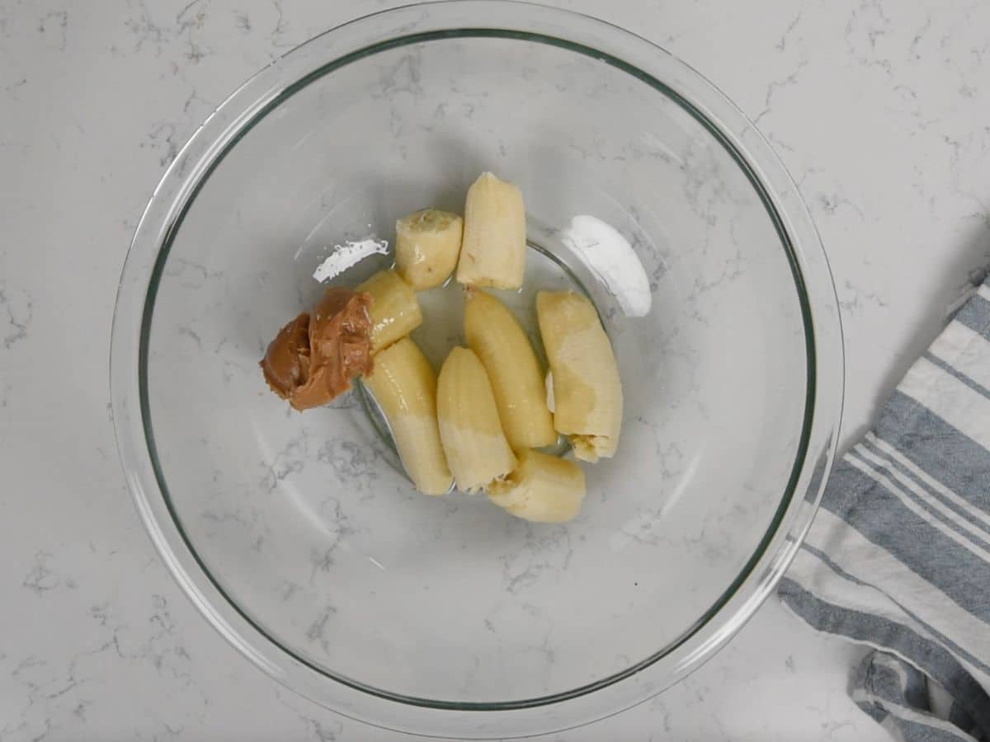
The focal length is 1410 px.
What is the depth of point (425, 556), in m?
0.677
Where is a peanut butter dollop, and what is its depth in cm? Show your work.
Position in the image: (321, 350)
Opposite edges: (280, 396), (370, 295)
Span in the image = √((370 − 280)² + (396 − 295)²) = 135 px
Real span ≈ 6.0 cm
Depth = focal length × real span ÷ span in the image = 1410 × 6.0 ÷ 135 = 62.7 cm
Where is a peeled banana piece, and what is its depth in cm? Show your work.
Position in the image: (580, 374)
Opposite edges: (560, 291), (602, 457)
Span in the image = √((602 − 560)² + (457 − 291)²) = 171 px
Real span ≈ 8.0 cm
Depth = focal length × real span ÷ span in the image = 1410 × 8.0 ÷ 171 = 66.0 cm
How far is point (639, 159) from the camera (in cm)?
66.7
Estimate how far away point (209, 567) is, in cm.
64.8
